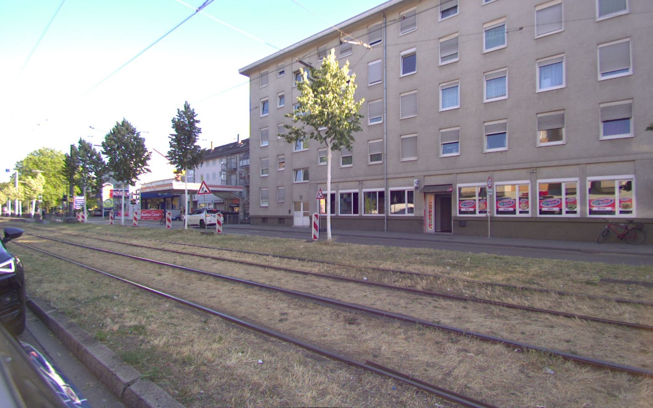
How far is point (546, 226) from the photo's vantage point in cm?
1690

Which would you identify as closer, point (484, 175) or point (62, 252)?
point (62, 252)

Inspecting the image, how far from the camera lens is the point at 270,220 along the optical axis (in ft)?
99.9

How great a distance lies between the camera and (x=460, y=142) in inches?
933

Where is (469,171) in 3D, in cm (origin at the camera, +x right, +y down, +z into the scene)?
(842, -174, 1925)

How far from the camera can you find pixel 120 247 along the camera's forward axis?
1411 centimetres

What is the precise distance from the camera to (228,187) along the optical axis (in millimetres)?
52107

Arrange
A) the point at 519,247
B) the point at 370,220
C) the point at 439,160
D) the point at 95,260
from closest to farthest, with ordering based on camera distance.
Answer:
the point at 95,260 → the point at 519,247 → the point at 439,160 → the point at 370,220

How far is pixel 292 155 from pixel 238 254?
18303mm

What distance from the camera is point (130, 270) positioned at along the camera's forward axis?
27.1 ft

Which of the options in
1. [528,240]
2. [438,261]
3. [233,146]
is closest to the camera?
[438,261]

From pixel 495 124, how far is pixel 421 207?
6.07m

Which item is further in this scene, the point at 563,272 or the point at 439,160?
the point at 439,160

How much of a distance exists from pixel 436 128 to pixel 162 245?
16.3 meters

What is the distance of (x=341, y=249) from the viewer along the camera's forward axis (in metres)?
11.7

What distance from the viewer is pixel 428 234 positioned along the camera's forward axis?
20.5m

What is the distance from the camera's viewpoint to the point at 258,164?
1241 inches

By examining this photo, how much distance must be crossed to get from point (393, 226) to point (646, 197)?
1222 centimetres

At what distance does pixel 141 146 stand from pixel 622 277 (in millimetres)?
29199

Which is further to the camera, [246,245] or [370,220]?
[370,220]

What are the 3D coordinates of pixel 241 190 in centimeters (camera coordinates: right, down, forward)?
(-1264, -183, 5385)

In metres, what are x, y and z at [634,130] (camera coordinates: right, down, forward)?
(13.76, -3.10, 14.92)

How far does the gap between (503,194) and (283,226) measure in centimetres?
1784
